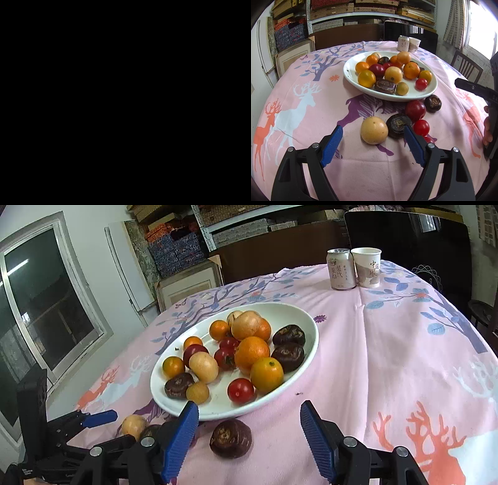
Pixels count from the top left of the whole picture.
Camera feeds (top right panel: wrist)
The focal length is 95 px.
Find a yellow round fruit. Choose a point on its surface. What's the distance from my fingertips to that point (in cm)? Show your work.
Where the fingertips would meet: pixel (372, 126), depth ≈ 13.1 cm
Yellow round fruit: pixel (374, 130), depth ≈ 11.6 cm
Forward = object depth - fingertip depth = 11.6 - 13.1 = -1.5 cm
Right of the fingertips ≈ 0.1 cm
Down from the fingertips ≈ 0.1 cm
Distance = √(forward² + right² + down²) = √((-1.5)² + 0.1² + 0.1²) = 1.5 cm
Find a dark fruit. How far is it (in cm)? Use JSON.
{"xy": [398, 125], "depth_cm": 13.7}
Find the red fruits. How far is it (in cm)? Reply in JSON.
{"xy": [415, 108], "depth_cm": 14.6}
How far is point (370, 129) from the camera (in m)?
0.116
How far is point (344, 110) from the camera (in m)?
0.179
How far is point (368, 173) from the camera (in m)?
0.103
